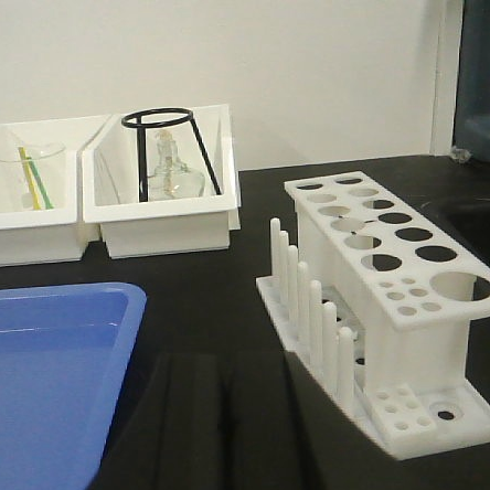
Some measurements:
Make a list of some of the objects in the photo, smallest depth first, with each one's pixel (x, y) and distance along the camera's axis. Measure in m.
- white plastic bin: [129, 226]; 0.563 m
- black ring stand: [131, 120]; 0.630 m

